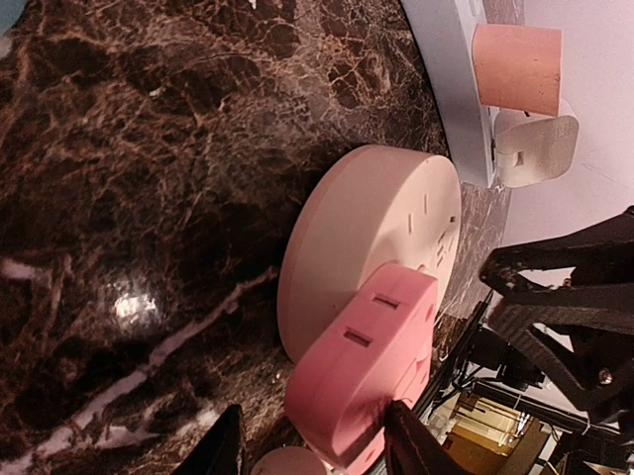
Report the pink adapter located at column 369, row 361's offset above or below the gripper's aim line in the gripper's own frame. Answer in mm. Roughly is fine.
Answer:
Up 33 mm
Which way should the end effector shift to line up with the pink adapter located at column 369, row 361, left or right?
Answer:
Right
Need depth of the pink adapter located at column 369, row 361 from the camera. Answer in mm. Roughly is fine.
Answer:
71 mm
